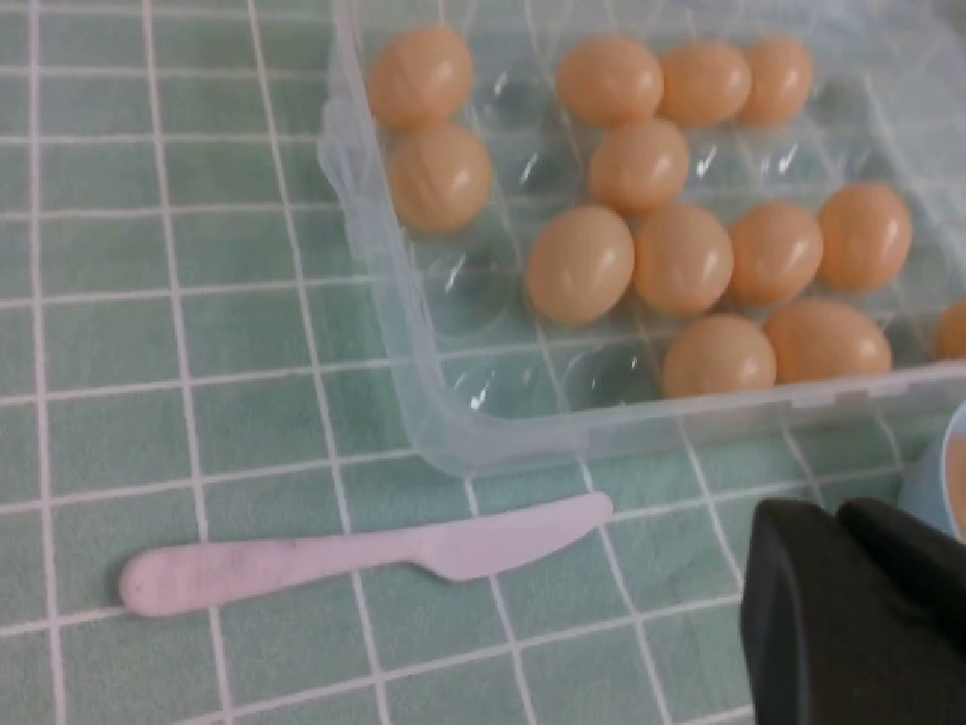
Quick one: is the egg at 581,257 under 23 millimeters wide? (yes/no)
no
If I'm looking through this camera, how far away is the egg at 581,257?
370 millimeters
